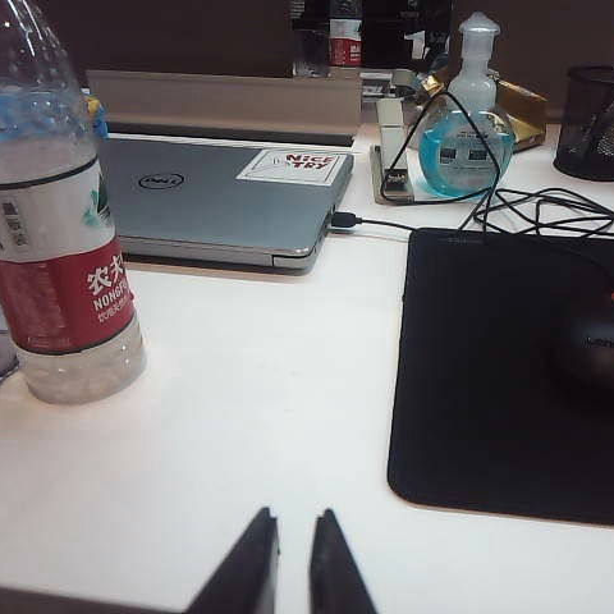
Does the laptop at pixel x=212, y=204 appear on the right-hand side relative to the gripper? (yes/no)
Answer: no
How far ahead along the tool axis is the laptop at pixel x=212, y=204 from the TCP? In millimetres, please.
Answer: Along the tool axis, the laptop at pixel x=212, y=204 sits beyond the tool tip by 402mm.
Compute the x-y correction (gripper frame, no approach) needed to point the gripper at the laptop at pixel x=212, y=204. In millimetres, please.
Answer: Aligning the claw with the laptop at pixel x=212, y=204 in gripper coordinates takes 118mm left and 103mm down.
